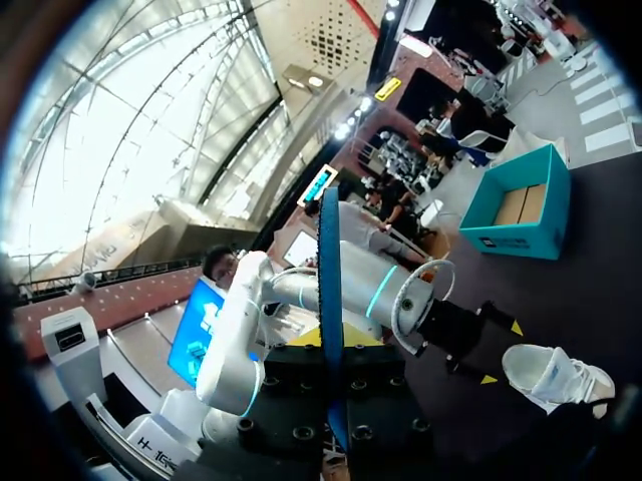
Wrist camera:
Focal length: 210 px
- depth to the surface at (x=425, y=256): 245.4 cm.
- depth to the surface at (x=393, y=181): 357.7 cm.
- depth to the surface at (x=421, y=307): 27.9 cm.
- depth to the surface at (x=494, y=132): 132.4 cm.
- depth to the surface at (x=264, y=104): 481.0 cm.
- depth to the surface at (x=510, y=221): 55.6 cm.
